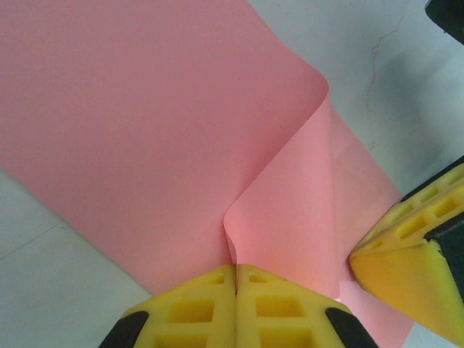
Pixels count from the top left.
To reach the thin pink-red paper sheet at 163,122, the hand has to go left.
To be level with the thin pink-red paper sheet at 163,122, the gripper must still advance 2.3 cm.
